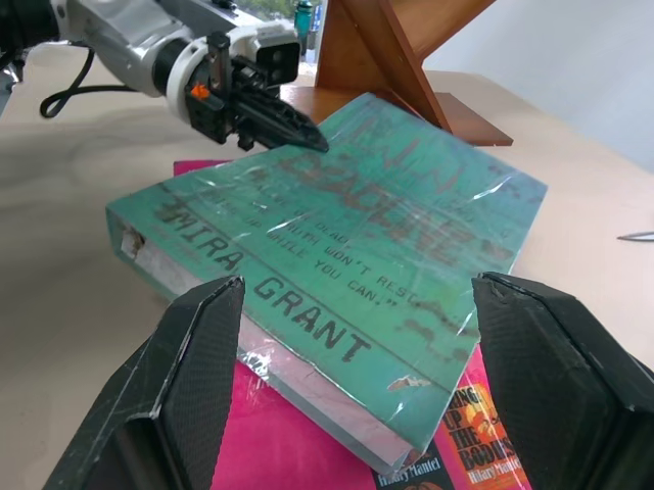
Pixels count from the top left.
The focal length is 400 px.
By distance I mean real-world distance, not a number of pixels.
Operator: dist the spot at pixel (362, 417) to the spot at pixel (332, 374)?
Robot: 1.9 centimetres
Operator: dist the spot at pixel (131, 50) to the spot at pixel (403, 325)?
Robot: 26.1 centimetres
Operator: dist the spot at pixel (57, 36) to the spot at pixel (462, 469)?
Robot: 36.9 centimetres
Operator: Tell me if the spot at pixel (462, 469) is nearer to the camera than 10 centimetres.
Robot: nope
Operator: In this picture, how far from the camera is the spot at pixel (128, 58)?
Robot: 28.6 centimetres
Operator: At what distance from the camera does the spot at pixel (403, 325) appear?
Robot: 18.0 centimetres
